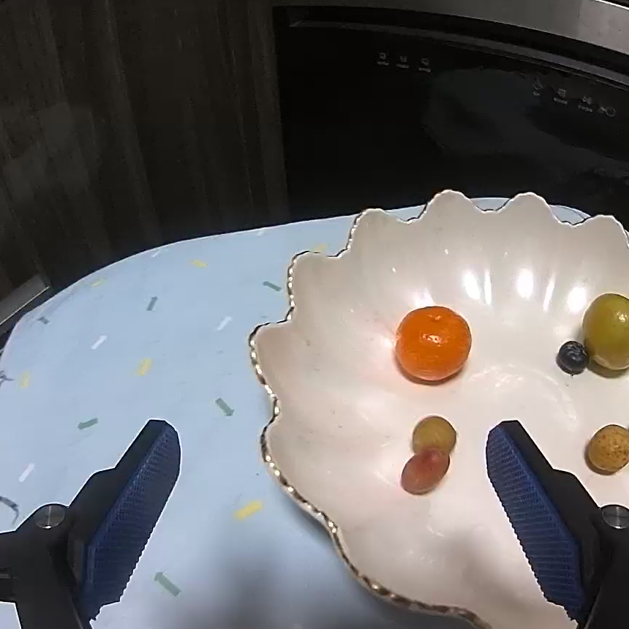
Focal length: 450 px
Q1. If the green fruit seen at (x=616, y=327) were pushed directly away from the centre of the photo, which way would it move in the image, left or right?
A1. right

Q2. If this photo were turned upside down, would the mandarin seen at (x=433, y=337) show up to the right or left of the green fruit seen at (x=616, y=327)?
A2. right

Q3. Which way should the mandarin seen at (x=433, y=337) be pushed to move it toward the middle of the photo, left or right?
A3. left

